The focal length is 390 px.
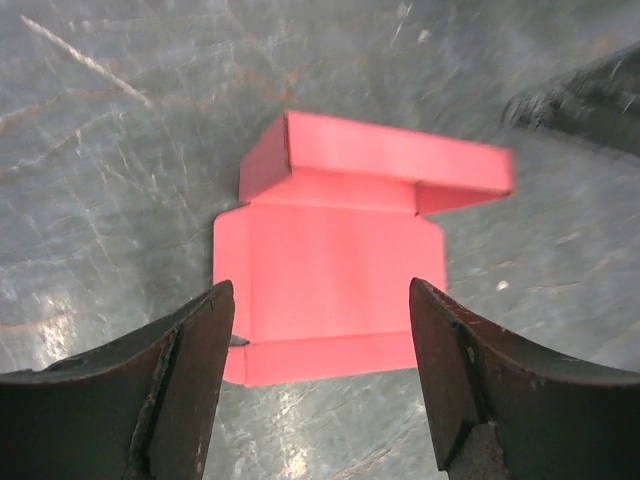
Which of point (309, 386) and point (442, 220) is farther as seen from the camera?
point (442, 220)

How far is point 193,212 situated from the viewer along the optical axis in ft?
0.71

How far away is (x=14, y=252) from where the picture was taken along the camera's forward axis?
0.18 m

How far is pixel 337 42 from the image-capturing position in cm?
26.8

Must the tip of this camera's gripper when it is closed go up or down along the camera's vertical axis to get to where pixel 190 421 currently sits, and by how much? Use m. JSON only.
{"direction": "down", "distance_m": 0.028}

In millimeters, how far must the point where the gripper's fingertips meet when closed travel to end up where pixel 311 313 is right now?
93

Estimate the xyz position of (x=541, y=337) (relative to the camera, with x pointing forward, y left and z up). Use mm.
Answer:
(313, -173, -78)

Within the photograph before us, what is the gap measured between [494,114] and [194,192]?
0.25m

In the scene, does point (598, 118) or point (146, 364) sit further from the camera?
point (598, 118)

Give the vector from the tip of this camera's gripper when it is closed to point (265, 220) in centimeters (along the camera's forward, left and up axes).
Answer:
(8.4, 3.4, 3.2)

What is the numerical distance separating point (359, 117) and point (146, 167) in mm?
140

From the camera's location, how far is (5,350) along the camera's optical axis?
7.00 inches

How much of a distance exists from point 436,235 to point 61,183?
0.754 ft

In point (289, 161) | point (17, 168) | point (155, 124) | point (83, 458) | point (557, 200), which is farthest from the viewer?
point (557, 200)

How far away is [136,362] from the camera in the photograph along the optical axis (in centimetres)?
7.6

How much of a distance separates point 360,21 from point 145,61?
5.93 inches

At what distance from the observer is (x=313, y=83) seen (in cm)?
25.7

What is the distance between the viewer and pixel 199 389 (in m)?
0.11

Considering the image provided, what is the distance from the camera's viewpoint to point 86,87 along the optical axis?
203 millimetres

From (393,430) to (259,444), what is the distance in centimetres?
8.8

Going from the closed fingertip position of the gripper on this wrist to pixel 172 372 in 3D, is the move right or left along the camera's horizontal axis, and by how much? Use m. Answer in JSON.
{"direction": "left", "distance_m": 0.033}

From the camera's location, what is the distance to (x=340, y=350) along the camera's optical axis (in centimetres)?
24.3

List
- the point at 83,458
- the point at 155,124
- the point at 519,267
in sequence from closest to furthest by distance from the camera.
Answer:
1. the point at 83,458
2. the point at 155,124
3. the point at 519,267

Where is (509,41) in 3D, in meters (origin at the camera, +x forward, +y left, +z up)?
(0.339, -0.160, 0.174)

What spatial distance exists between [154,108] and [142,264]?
0.09 meters

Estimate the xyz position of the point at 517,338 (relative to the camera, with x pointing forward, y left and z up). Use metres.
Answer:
(0.093, -0.046, -0.023)

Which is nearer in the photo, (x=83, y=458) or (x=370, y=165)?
(x=83, y=458)
